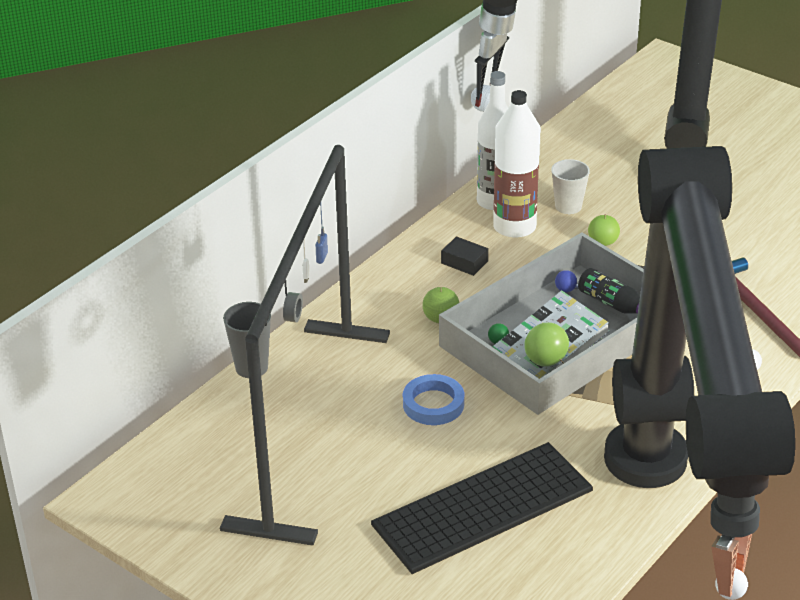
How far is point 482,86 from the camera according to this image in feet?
11.451

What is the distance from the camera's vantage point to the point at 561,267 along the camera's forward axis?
3311 mm

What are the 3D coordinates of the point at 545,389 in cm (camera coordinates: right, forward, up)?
(25.7, 299.1, -15.8)

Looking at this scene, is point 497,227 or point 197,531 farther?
point 497,227

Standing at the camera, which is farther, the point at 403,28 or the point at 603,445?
the point at 403,28

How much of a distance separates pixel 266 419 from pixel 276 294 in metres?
0.458

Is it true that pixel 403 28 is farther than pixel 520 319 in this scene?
Yes

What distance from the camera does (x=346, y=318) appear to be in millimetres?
3168

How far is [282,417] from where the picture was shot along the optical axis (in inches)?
118.95

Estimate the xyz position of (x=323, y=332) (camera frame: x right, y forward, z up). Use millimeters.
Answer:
(-144, 3194, -61)

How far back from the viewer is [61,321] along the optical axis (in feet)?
9.179

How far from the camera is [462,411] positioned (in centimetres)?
302.6

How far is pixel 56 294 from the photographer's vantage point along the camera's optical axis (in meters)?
2.769

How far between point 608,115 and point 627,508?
122.7cm

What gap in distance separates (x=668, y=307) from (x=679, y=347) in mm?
104

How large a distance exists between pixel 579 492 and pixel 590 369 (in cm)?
29.8

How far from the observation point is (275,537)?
2.782m
